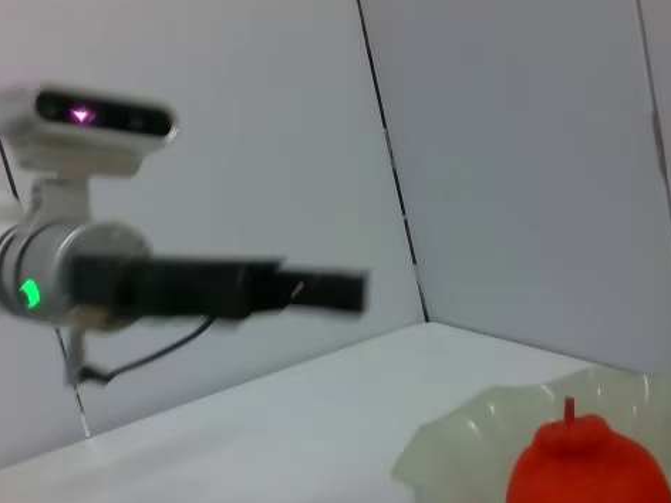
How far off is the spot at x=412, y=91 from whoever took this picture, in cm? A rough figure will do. 93 cm
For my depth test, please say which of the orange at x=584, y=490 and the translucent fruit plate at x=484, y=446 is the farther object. the translucent fruit plate
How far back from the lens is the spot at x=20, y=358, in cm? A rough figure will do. 87 cm
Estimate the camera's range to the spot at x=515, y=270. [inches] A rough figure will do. 33 in
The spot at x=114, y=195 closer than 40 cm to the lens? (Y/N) N
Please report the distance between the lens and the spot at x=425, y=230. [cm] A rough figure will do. 99 cm
